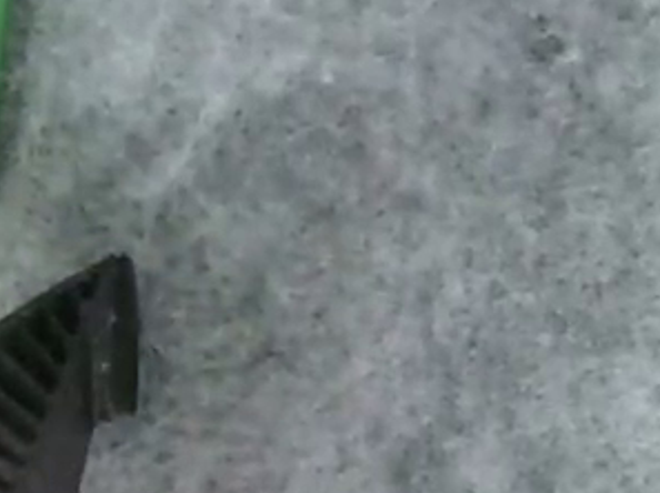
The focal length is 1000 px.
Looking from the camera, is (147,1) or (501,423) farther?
(501,423)

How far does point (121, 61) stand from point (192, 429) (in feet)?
0.158

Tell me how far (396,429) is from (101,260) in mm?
46

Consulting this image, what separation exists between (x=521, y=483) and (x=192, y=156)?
0.064 meters

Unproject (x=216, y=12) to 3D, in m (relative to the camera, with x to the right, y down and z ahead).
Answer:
(-0.014, -0.028, 0.119)

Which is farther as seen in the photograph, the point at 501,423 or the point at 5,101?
the point at 501,423

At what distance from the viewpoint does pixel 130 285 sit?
0.117 m

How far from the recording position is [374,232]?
131 millimetres

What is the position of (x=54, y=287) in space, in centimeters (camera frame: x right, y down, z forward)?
(-3.1, 0.5, 11.2)

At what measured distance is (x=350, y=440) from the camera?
0.136 m

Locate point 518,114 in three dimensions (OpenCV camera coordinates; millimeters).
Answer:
(24, -17, 132)

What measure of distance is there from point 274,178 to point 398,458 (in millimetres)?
42

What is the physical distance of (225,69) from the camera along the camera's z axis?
0.121 meters

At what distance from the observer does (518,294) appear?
0.138m

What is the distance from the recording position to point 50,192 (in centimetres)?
11.9

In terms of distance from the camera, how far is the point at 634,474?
0.486 feet

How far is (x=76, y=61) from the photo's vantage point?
0.116 metres

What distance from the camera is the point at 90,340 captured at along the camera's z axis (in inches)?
4.23

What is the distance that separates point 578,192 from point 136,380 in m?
0.063
